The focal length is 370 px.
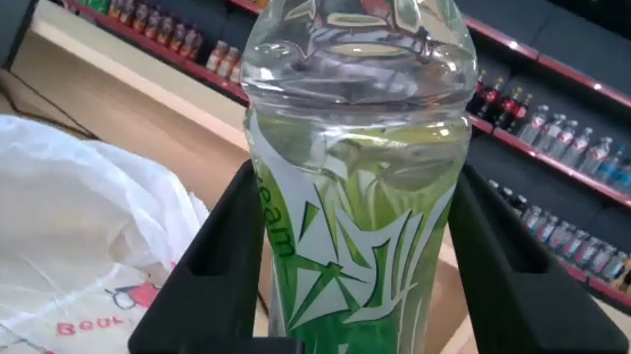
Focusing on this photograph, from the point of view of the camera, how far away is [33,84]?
66.7 cm

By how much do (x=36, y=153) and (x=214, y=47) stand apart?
193.8cm

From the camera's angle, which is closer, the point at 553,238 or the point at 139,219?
the point at 139,219

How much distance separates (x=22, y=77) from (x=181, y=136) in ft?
1.035

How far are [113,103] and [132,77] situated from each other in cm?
16.7

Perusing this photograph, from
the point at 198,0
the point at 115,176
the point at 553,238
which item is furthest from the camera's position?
the point at 198,0

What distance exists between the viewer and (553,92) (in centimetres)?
191.5

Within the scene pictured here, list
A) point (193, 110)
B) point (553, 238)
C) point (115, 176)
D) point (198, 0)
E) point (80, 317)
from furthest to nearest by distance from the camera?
1. point (198, 0)
2. point (553, 238)
3. point (193, 110)
4. point (115, 176)
5. point (80, 317)

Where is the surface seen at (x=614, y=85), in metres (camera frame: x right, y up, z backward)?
(1.596, 0.489, -1.904)

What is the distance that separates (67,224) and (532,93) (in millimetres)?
2133

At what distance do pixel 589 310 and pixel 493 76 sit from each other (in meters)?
2.099

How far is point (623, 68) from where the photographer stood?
1911 mm

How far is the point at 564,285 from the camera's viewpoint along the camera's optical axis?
0.075 m

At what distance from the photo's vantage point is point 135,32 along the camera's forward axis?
193.4cm

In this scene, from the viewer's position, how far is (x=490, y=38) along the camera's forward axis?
74.20 inches

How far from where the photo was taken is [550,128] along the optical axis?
1803mm

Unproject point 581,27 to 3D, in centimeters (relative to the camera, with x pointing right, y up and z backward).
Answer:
(144.8, 81.5, -195.0)

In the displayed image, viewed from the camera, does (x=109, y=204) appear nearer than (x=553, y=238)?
Yes

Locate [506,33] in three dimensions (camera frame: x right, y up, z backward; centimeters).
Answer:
(104.4, 78.6, -197.7)

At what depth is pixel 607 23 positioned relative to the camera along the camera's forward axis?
1.925 meters

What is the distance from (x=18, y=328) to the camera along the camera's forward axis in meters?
0.321

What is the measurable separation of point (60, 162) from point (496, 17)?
2.214 meters

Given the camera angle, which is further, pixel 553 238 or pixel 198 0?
pixel 198 0
